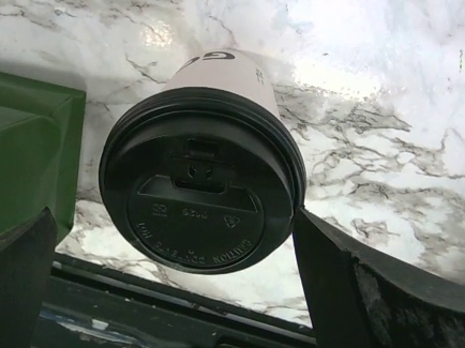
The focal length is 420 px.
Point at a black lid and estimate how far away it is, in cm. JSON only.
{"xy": [203, 168], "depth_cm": 16.1}
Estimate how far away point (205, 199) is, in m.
0.17
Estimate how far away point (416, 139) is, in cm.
26.9
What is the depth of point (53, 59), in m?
0.28
